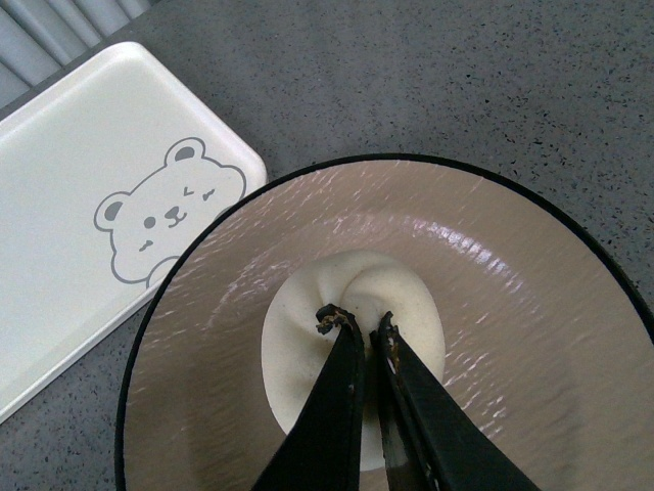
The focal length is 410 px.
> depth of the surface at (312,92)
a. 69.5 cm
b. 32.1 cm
b. 32.1 cm
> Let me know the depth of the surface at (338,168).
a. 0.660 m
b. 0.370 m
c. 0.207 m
c. 0.207 m
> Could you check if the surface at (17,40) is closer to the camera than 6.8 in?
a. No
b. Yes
a. No
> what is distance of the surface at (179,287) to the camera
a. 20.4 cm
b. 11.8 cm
a. 20.4 cm
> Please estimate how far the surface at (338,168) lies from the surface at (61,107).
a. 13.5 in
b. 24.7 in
a. 13.5 in
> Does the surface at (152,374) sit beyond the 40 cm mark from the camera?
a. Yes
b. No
b. No
